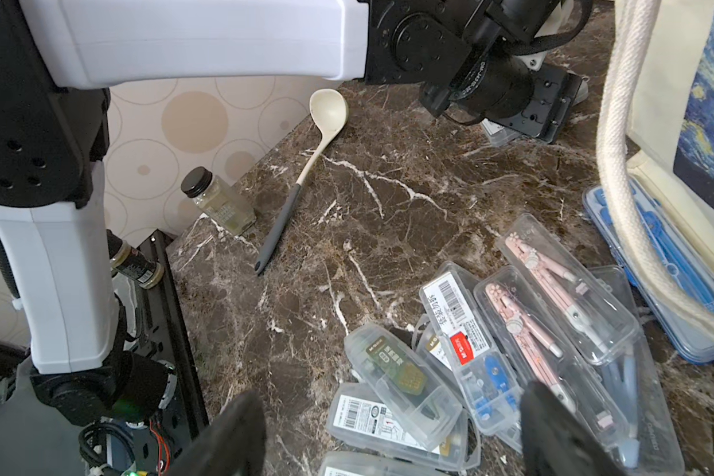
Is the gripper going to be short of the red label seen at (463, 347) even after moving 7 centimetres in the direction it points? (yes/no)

yes

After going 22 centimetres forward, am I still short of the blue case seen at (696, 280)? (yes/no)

no

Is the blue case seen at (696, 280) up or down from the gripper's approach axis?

down

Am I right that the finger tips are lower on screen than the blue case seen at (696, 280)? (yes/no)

yes

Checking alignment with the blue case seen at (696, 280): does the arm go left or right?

right

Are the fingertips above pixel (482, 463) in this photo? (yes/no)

yes

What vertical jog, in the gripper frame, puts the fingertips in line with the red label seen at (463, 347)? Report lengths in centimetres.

down 16.5 centimetres

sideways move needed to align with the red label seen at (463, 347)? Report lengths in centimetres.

right 5.8 centimetres

